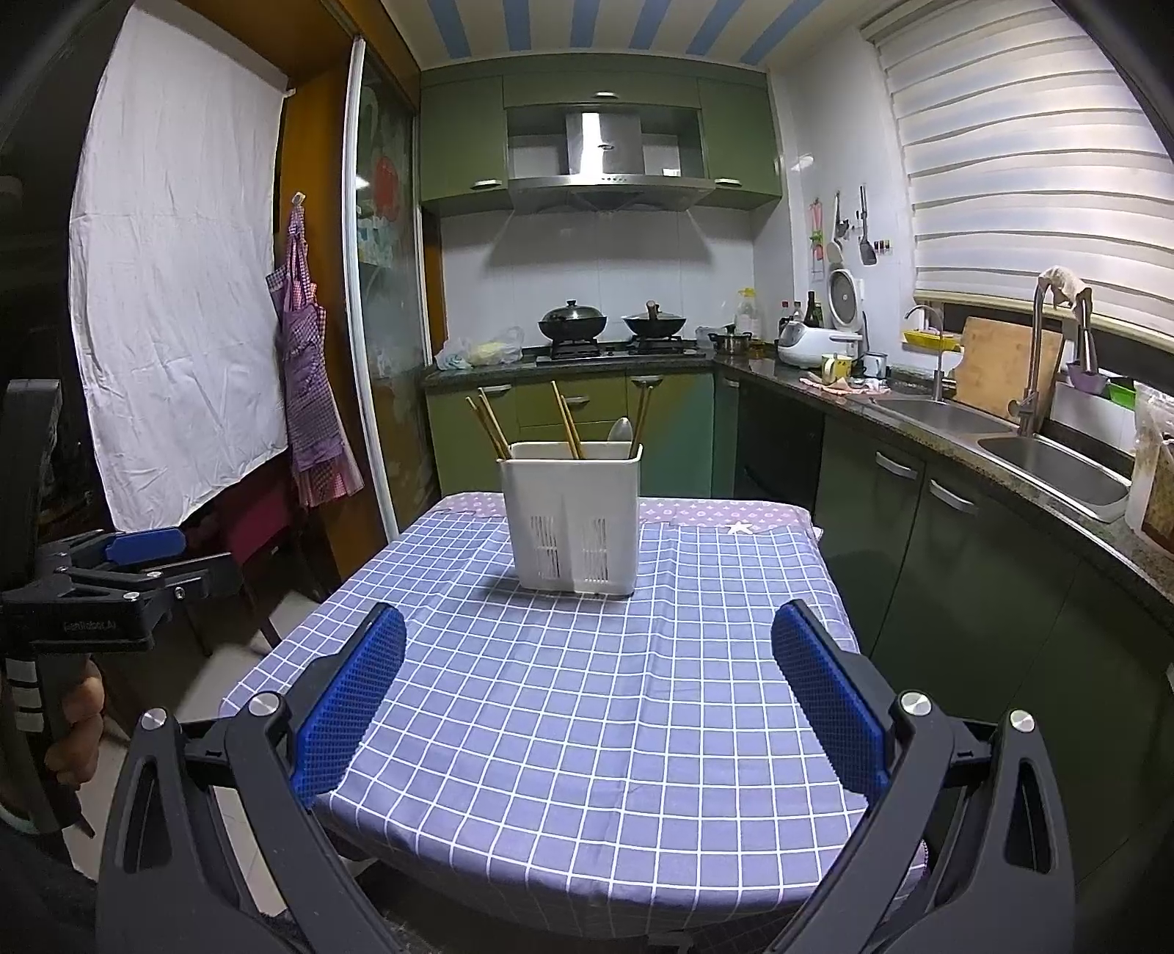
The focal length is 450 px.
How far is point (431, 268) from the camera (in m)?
2.02
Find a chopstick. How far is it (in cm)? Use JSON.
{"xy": [572, 435], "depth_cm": 49.5}
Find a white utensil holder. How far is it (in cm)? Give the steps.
Pixel: (572, 514)
Edges: (507, 513), (637, 519)
Apparent size = √((637 - 507)² + (519 - 513)²) = 130 px
Actual size ≈ 13.8 cm
Depth = focal length · actual size / apparent size = 450 · 13.8 / 130 = 47.8 cm
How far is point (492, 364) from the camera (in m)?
2.09
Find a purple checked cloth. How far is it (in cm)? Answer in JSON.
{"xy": [588, 766], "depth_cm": 28.9}
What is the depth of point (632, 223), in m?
2.16
